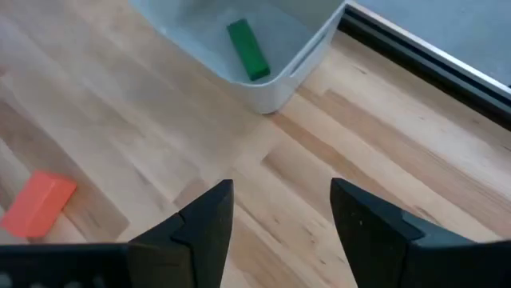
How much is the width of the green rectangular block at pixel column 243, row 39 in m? 0.025 metres or so.
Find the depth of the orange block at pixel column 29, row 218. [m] 0.252 metres from the camera.
